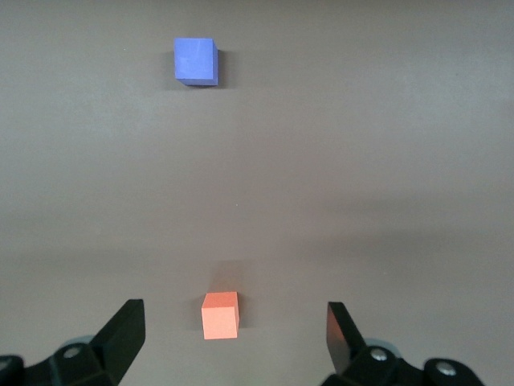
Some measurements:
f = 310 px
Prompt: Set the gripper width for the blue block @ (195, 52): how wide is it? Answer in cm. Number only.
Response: 6.3

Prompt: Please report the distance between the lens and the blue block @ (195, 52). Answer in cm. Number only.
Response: 46.9

